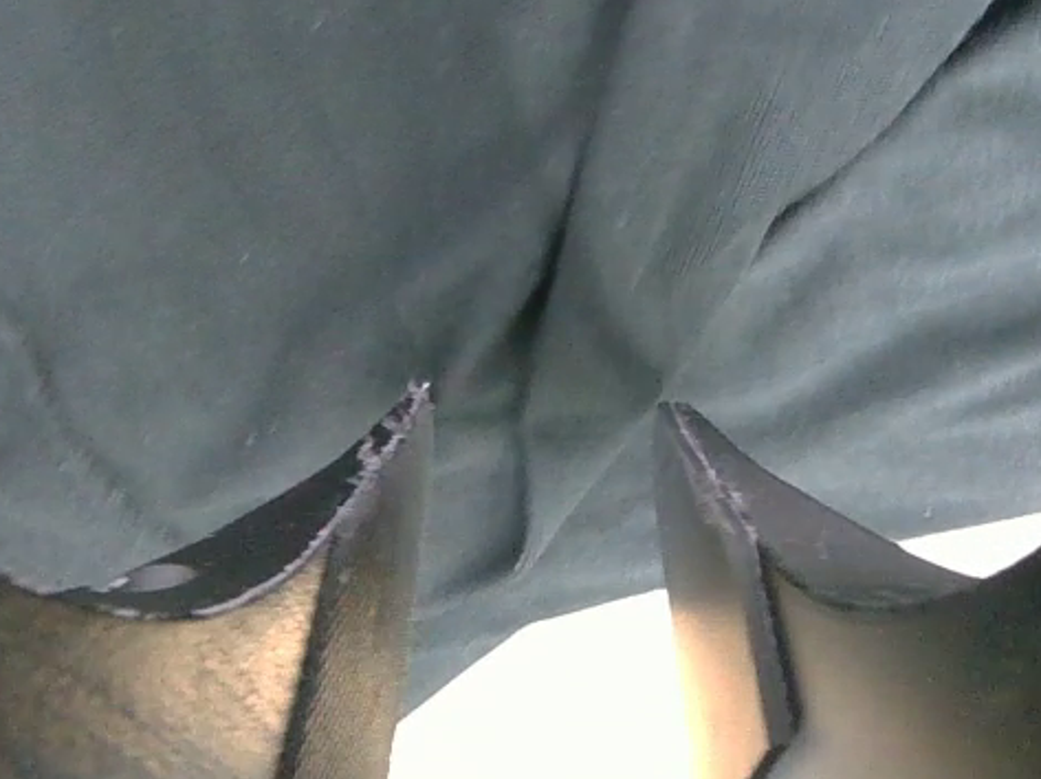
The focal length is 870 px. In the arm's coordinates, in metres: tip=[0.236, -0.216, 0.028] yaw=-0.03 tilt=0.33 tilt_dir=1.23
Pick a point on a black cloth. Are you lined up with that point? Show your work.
Black cloth: at (817, 106)
Spot straight below the gripper: (541, 370)
Error right in the image ≈ 0.041 m
Error up in the image ≈ 0.052 m
Image right, in the arm's axes = (cos(yaw), sin(yaw)) = (cos(-0.03), sin(-0.03)) = (1.000, -0.030)
Image up, in the arm's axes = (-sin(yaw), cos(yaw)) = (0.030, 1.000)
Move = error right * image right + error up * image up = 0.041 * (1.000, -0.030) + 0.052 * (0.030, 1.000) = (0.043, 0.051) m
Target = tip + move = (0.236, -0.216) + (0.043, 0.051) = (0.279, -0.165) m
Distance to move = sqrt(0.043^2 + 0.051^2) = 0.067 m
Lined up (within 0.02 m)? 0.067 >= 0.02, so no
